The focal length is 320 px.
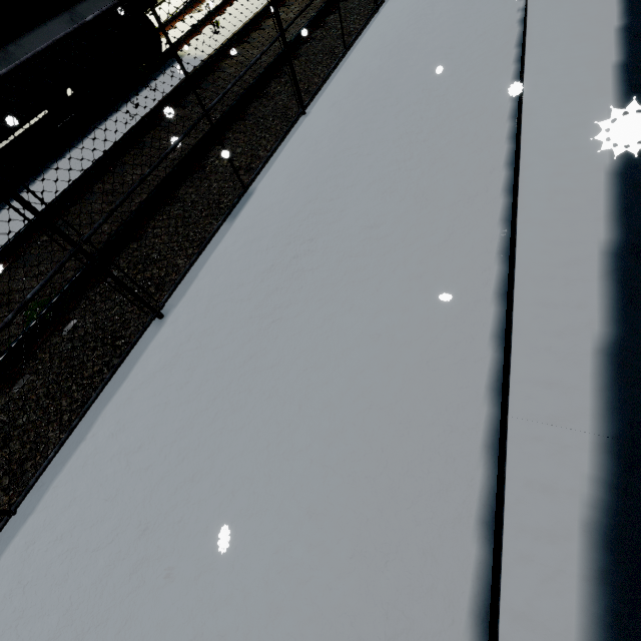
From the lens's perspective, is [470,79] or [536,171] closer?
[536,171]

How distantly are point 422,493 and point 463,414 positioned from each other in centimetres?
69

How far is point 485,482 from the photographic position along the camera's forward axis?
2.30 meters

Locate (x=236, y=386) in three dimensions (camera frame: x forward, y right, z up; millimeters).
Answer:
(3270, -853, -669)

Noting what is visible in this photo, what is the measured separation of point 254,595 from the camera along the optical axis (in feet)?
7.52

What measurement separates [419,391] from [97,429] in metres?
3.01

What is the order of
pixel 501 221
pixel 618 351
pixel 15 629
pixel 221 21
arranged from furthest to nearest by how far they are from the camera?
pixel 221 21 → pixel 501 221 → pixel 15 629 → pixel 618 351

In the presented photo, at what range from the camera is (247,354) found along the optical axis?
3.43 meters

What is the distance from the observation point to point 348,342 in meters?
3.20

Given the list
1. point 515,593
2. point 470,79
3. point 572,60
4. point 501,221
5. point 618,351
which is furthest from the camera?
point 470,79

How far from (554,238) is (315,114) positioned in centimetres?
424

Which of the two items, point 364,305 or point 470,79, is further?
point 470,79

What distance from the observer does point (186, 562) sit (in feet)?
8.30

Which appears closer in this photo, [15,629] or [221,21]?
[15,629]

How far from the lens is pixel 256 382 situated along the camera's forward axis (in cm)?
325

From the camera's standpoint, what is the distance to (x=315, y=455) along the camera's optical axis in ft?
8.87

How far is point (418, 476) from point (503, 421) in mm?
745

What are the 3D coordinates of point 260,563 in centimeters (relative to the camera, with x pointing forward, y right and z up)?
(239, -44, -181)

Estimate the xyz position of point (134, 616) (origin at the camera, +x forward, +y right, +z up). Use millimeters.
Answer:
(2430, -1408, -2244)

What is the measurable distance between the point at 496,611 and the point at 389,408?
1365 millimetres

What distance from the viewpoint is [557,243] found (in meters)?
2.65

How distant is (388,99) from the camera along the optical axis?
5062 mm

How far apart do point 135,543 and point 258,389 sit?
5.19ft
